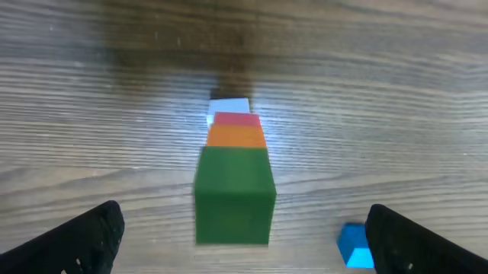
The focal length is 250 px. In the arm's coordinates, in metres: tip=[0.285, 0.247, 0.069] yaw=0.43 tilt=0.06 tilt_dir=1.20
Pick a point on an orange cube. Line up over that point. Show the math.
Orange cube: at (236, 136)
Where the gripper would land: (243, 216)
Offset right in the image ≈ -0.003 m
Offset up in the image ≈ 0.025 m
Image right, in the arm's axes = (cos(yaw), sin(yaw)) = (cos(0.43), sin(0.43)) = (0.909, 0.417)
Image up, in the arm's axes = (-sin(yaw), cos(yaw)) = (-0.417, 0.909)
Move = offset right · image right + offset up · image up = -0.003 · (0.909, 0.417) + 0.025 · (-0.417, 0.909) = (-0.013, 0.021) m
New position = tip + move = (0.285, 0.247) + (-0.013, 0.021) = (0.272, 0.268) m
Distance to move = √((-0.013)² + 0.021²) = 0.025 m
Already lined up (within 0.02 m)? 0.025 ≥ 0.02, so no
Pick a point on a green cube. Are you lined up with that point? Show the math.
Green cube: at (234, 194)
Where the gripper would land: (243, 216)
Offset right in the image ≈ -0.004 m
Offset up in the image ≈ 0.020 m
Image right, in the arm's axes = (cos(yaw), sin(yaw)) = (cos(0.43), sin(0.43)) = (0.909, 0.417)
Image up, in the arm's axes = (-sin(yaw), cos(yaw)) = (-0.417, 0.909)
Move = offset right · image right + offset up · image up = -0.004 · (0.909, 0.417) + 0.020 · (-0.417, 0.909) = (-0.012, 0.017) m
New position = tip + move = (0.285, 0.247) + (-0.012, 0.017) = (0.273, 0.264) m
Distance to move = √((-0.012)² + 0.017²) = 0.021 m
Lined up (within 0.02 m)? 0.021 ≥ 0.02, so no
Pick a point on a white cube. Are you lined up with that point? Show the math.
White cube: at (227, 106)
Where the gripper would land: (243, 216)
Offset right in the image ≈ -0.009 m
Offset up in the image ≈ 0.017 m
Image right, in the arm's axes = (cos(yaw), sin(yaw)) = (cos(0.43), sin(0.43)) = (0.909, 0.417)
Image up, in the arm's axes = (-sin(yaw), cos(yaw)) = (-0.417, 0.909)
Move = offset right · image right + offset up · image up = -0.009 · (0.909, 0.417) + 0.017 · (-0.417, 0.909) = (-0.015, 0.012) m
New position = tip + move = (0.285, 0.247) + (-0.015, 0.012) = (0.270, 0.259) m
Distance to move = √((-0.015)² + 0.012²) = 0.019 m
Lined up (within 0.02 m)? 0.019 < 0.02, so yes
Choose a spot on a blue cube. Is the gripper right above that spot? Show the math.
Blue cube: at (352, 245)
Where the gripper would land: (243, 216)
Offset right in the image ≈ 0.098 m
Offset up in the image ≈ -0.105 m
Image right, in the arm's axes = (cos(yaw), sin(yaw)) = (cos(0.43), sin(0.43)) = (0.909, 0.417)
Image up, in the arm's axes = (-sin(yaw), cos(yaw)) = (-0.417, 0.909)
Move = offset right · image right + offset up · image up = 0.098 · (0.909, 0.417) + (-0.105) · (-0.417, 0.909) = (0.133, -0.055) m
New position = tip + move = (0.285, 0.247) + (0.133, -0.055) = (0.418, 0.192) m
Distance to move = √(0.133² + (-0.055)²) = 0.144 m
Lined up (within 0.02 m)? 0.144 ≥ 0.02, so no
